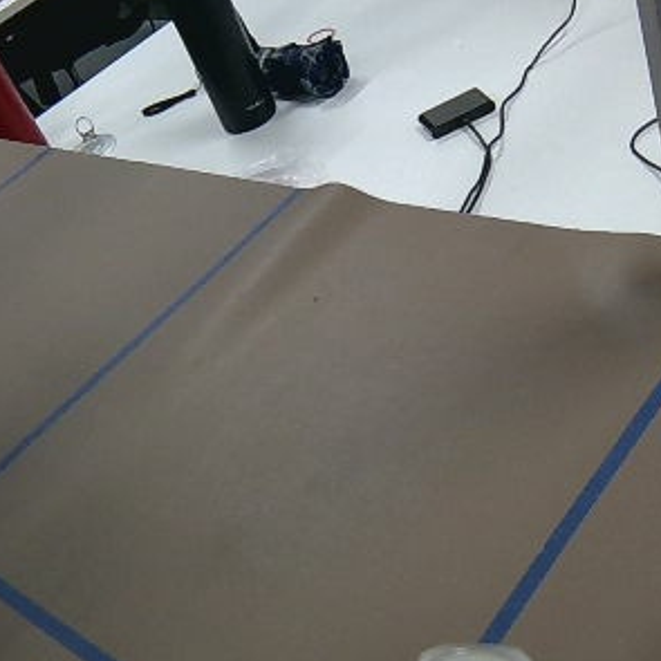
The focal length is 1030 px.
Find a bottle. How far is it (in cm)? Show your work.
Location: (218, 43)
Endpoints: (185, 42), (238, 18)
Apparent span = sqrt((238 - 185)^2 + (42 - 18)^2) = 58 px
Physical span: about 6.7 cm
Distance from the camera = focal length * physical span / apparent span = 1030 * 6.7 / 58 = 119.0 cm
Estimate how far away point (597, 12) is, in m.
1.171
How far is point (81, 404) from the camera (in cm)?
74.5
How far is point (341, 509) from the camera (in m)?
0.582
